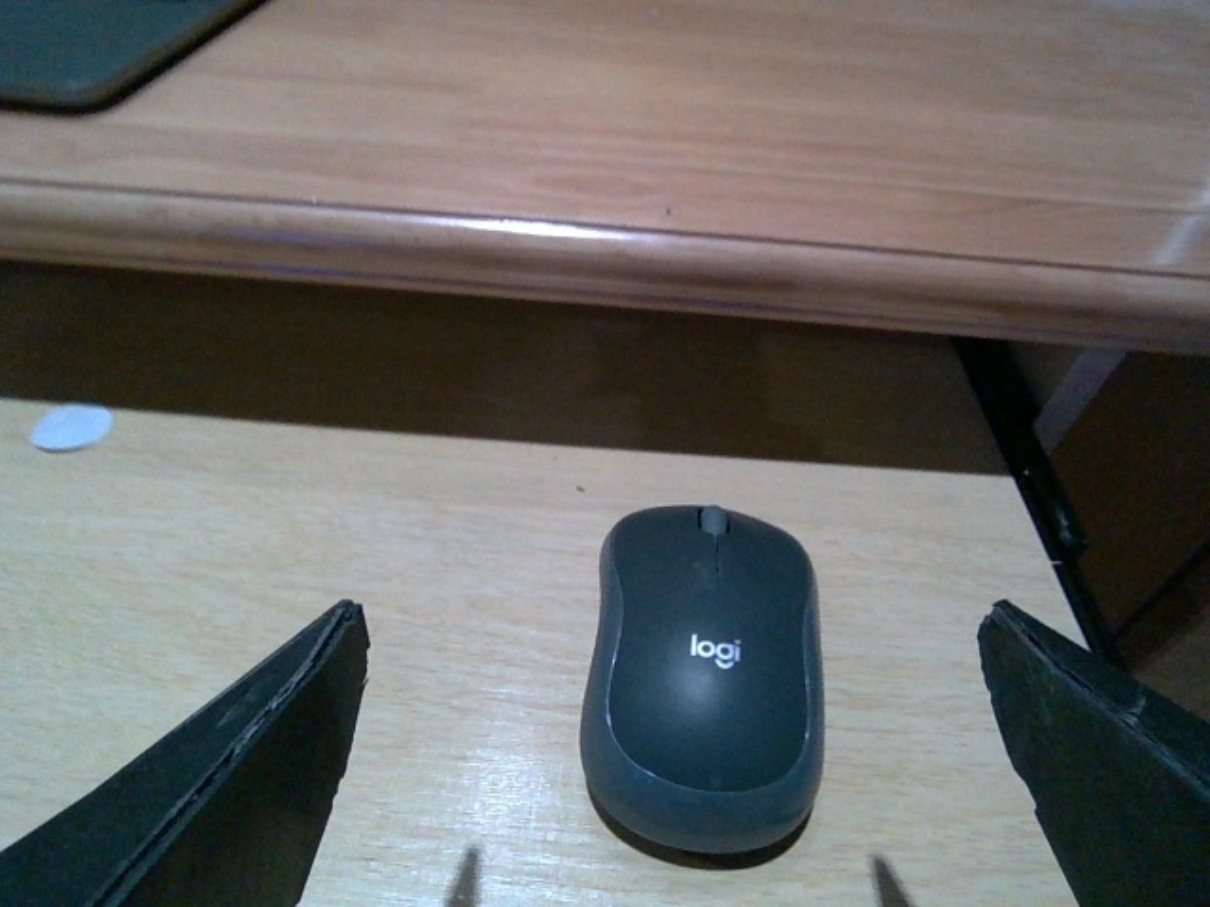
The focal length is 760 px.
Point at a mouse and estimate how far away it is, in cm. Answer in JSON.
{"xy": [704, 683], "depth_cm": 16.6}
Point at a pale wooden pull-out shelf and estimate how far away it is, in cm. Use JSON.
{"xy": [282, 548], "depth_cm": 22.5}
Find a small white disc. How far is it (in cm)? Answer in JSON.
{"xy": [72, 431], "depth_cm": 24.9}
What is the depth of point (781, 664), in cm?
17.2
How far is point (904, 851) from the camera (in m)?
0.170
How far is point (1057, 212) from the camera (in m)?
0.244
